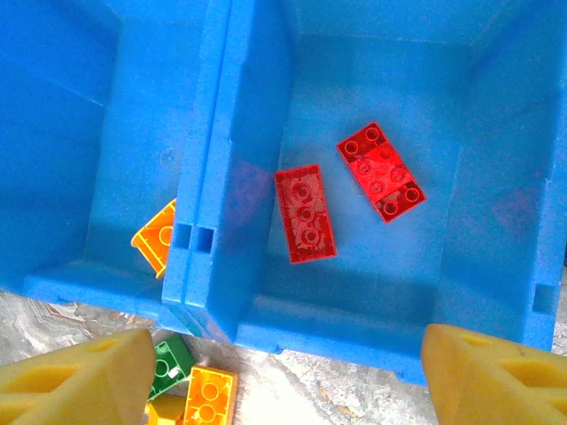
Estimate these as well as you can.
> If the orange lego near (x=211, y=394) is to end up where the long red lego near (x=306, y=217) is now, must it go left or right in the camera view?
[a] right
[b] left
[a]
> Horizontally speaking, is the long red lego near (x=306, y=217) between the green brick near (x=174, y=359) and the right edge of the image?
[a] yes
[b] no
[a]
